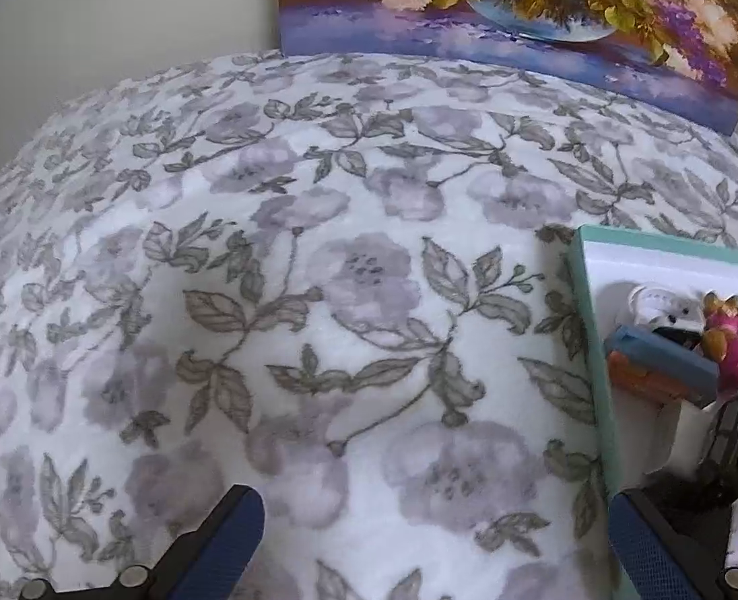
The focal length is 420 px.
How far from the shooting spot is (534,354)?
0.21 m

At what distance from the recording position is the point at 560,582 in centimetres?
14.4

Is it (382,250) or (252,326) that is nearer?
(252,326)

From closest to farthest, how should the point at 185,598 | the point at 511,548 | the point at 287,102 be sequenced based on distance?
the point at 185,598 → the point at 511,548 → the point at 287,102

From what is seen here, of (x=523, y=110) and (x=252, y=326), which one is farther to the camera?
(x=523, y=110)

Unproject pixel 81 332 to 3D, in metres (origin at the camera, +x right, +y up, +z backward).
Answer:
(-0.214, -0.013, -0.252)

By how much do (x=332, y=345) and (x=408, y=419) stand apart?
0.195 ft

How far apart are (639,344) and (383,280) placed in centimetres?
14.8

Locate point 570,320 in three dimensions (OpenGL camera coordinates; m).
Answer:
(0.119, -0.010, -0.224)

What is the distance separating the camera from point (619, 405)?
0.19 m

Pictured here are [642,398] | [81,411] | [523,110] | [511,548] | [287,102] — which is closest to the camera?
[511,548]

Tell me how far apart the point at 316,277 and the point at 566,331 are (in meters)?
0.15

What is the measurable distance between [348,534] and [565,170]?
1.002ft

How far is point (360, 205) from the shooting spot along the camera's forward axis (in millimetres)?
287

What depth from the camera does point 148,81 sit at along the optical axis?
0.51 metres

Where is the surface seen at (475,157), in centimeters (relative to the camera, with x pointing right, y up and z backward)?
(8.1, 11.6, -31.1)

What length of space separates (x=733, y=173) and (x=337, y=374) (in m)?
0.47

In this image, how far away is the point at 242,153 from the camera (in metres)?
0.32

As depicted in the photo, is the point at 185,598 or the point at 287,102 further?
the point at 287,102

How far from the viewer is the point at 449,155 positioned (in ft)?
1.00

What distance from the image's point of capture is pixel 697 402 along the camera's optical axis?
0.525 ft

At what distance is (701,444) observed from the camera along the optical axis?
0.479 ft

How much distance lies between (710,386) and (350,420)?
0.618 ft
